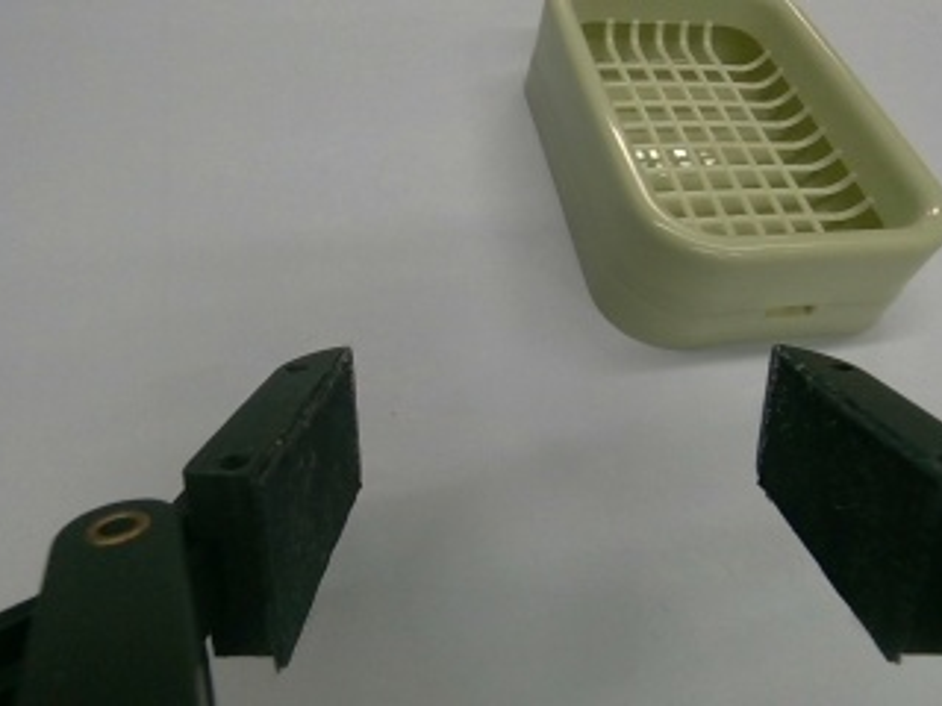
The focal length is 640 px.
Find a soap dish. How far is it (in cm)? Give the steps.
Pixel: (758, 201)
Opposite edges: (551, 173), (928, 173)
Size in the image = 928 - 551 = 377 px
Actual size ≈ 9.7 cm
Depth = focal length × actual size / size in the image = 640 × 9.7 / 377 = 16.5 cm
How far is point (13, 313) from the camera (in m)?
0.145
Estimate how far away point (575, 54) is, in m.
0.174
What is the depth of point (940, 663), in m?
0.114
